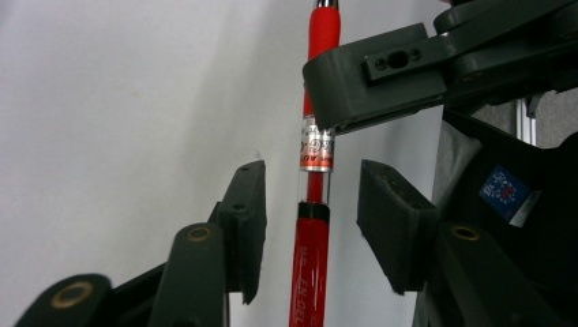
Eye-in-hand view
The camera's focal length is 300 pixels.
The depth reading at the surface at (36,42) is 6.1 inches.
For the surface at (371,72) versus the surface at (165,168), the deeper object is the surface at (165,168).
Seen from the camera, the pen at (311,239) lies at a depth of 3.8 inches.
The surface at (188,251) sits 2.4 inches from the camera.
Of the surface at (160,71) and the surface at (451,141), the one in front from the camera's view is the surface at (160,71).
